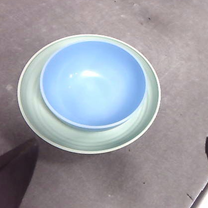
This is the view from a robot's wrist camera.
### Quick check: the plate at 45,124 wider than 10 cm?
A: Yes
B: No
A: Yes

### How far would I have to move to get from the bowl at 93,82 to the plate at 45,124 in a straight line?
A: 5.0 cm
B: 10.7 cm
B: 10.7 cm

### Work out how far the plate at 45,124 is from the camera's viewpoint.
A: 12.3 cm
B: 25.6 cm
B: 25.6 cm

